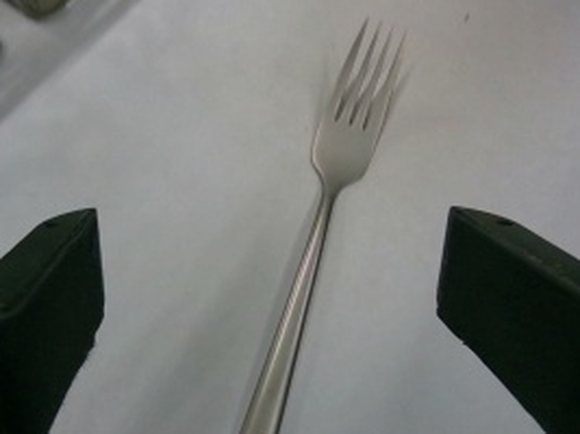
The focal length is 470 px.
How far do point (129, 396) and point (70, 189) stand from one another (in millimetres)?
78

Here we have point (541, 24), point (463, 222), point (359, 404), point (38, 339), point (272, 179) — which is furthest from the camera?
point (541, 24)

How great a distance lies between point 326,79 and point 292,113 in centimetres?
2.3

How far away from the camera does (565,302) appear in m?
0.075

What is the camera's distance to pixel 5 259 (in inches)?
2.86

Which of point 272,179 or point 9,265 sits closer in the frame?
point 9,265

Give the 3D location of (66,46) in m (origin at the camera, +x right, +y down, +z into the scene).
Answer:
(-0.096, -0.073, 0.189)

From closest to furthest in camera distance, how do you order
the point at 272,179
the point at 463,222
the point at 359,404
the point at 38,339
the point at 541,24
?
the point at 38,339 < the point at 463,222 < the point at 359,404 < the point at 272,179 < the point at 541,24

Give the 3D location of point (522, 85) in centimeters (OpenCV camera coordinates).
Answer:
(10.0, -5.7, 21.5)

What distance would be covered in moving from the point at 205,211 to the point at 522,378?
0.391ft

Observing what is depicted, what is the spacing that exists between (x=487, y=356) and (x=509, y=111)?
0.486 ft

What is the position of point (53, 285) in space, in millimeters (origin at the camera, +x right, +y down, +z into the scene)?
(-38, 11, 72)

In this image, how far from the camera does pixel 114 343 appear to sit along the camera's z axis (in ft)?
0.512

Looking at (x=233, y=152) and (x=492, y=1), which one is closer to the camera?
(x=233, y=152)

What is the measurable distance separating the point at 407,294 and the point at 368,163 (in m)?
0.053

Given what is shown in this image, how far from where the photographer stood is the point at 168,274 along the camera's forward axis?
166 millimetres

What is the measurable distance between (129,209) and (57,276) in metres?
0.101

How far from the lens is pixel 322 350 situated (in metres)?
0.166

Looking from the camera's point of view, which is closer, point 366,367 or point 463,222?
point 463,222

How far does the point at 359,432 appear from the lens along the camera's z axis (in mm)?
160

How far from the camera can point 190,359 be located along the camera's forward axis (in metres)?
0.159

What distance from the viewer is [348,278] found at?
176 millimetres

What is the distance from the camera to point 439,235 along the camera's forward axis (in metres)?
0.187
